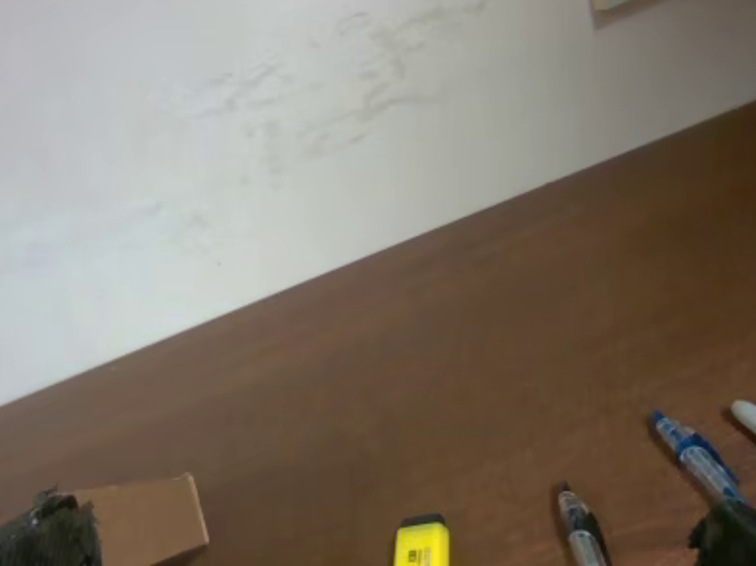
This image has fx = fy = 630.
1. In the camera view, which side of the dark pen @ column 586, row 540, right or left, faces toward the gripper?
Left
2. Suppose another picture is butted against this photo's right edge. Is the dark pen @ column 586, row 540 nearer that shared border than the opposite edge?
Yes
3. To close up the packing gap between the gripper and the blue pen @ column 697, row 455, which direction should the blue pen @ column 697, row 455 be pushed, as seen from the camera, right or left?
Left
